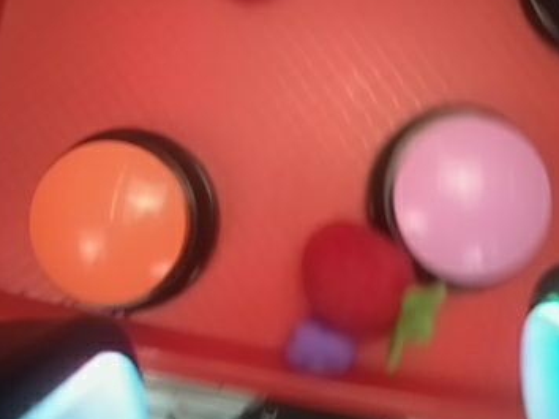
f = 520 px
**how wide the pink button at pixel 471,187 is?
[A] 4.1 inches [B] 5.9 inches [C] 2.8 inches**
C

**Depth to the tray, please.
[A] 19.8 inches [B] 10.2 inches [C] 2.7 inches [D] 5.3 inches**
B

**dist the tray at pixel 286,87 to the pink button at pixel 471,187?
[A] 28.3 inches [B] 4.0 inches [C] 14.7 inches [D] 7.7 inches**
B

